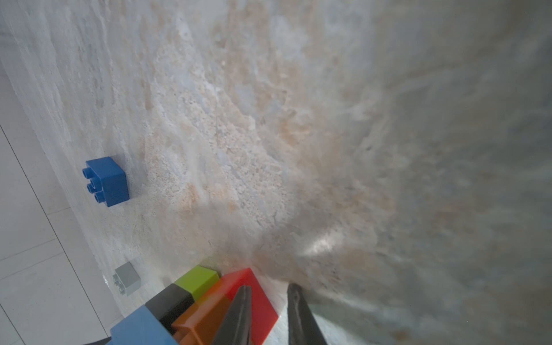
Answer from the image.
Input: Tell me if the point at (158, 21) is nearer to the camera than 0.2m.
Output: Yes
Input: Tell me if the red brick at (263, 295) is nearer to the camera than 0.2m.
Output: Yes
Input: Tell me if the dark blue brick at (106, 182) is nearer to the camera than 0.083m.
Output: No
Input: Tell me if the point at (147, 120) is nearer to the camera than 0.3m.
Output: Yes
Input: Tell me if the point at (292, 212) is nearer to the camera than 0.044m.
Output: No
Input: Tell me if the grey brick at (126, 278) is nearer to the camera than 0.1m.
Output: No
